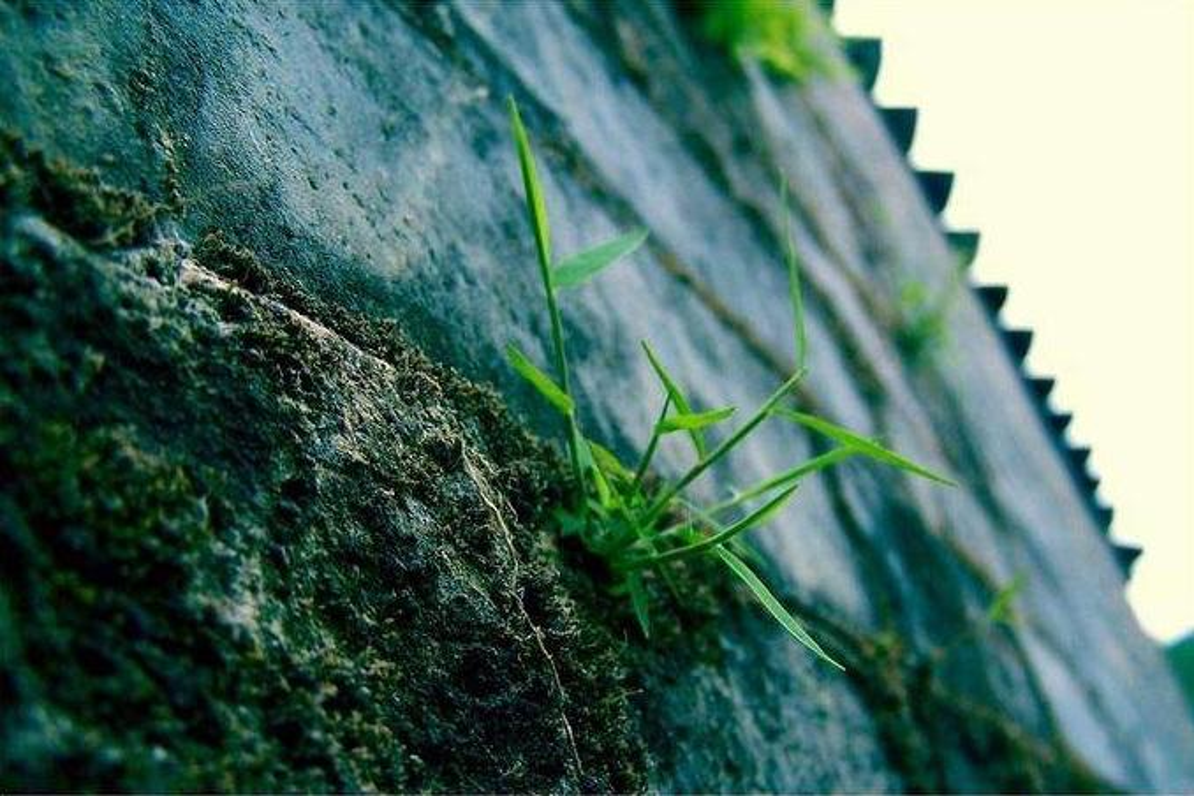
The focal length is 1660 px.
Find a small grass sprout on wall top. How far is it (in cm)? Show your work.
Location: (661, 506)
Endpoints: (513, 104), (835, 664)
Size in pixels = √((835 - 513)² + (664 - 104)²) = 646 px
True size ≈ 16.9 cm
Depth = focal length · true size / size in pixels = 1660 · 16.9 / 646 = 43.4 cm
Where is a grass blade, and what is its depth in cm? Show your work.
Location: (548, 287)
Endpoints: (513, 97), (587, 509)
Size in pixels = √((587 - 513)² + (509 - 97)²) = 419 px
True size ≈ 9.9 cm
Depth = focal length · true size / size in pixels = 1660 · 9.9 / 419 = 39.2 cm
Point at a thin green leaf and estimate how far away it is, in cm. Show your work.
Location: (532, 189)
Endpoints: (513, 97), (548, 277)
Size in pixels = √((548 - 513)² + (277 - 97)²) = 183 px
True size ≈ 4.3 cm
Depth = focal length · true size / size in pixels = 1660 · 4.3 / 183 = 39.0 cm
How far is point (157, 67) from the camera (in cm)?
36.3
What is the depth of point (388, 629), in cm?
34.9
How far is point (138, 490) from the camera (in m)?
0.312
